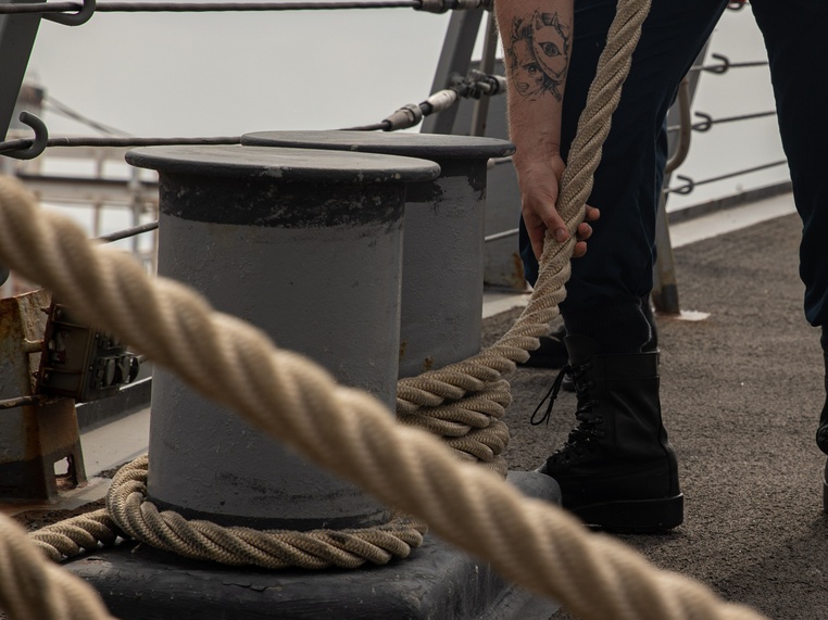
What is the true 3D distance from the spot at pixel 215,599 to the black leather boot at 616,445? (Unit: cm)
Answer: Somewhere around 70 cm.
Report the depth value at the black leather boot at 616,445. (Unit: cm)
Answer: Depth: 304 cm.
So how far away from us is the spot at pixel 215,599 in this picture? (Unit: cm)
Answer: Maybe 252 cm.
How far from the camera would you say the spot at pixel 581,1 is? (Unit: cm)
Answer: Somewhere near 311 cm.
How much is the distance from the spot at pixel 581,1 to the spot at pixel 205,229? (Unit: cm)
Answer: My estimate is 75 cm.
